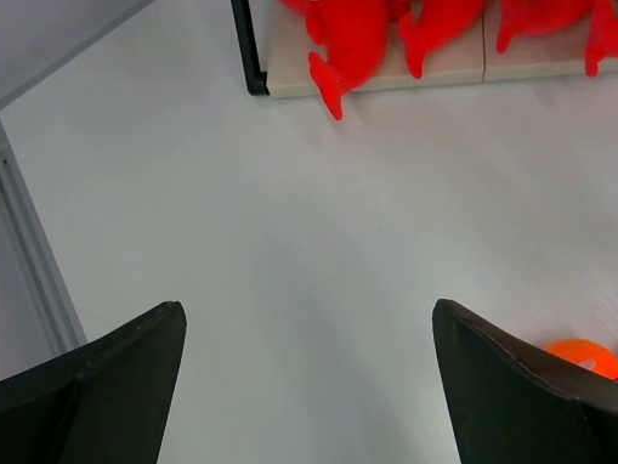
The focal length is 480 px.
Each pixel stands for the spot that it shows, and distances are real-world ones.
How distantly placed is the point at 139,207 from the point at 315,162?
8.59 inches

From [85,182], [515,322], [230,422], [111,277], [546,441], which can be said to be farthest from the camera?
[85,182]

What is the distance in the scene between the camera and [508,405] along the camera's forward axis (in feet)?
0.300

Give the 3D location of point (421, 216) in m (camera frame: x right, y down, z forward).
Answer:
(0.115, -0.015, 0.485)

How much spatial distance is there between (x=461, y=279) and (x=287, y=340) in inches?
7.29

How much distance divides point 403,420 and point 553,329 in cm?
16.2

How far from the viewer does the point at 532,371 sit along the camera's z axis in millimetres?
87

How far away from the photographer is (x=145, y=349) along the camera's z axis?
113mm

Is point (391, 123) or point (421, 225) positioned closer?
point (421, 225)

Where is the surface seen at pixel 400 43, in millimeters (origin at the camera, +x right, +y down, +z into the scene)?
(94, -194, 495)

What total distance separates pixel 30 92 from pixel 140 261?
309 mm

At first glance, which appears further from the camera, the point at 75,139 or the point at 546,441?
the point at 75,139

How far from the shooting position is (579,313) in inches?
16.95

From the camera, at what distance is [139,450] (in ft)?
0.354

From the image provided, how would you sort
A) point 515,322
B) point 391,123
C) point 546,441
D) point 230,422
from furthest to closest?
point 391,123 → point 230,422 → point 515,322 → point 546,441

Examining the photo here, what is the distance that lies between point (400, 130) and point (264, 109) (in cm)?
15.9

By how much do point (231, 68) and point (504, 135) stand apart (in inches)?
12.72

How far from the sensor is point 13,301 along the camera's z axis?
57.5 centimetres

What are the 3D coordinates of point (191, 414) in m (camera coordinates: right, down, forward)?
(-0.124, 0.193, 0.490)

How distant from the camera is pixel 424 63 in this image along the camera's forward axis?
494 mm

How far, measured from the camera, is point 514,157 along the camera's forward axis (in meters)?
0.478

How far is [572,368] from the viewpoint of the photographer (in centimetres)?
9.0

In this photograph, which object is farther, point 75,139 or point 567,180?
point 75,139
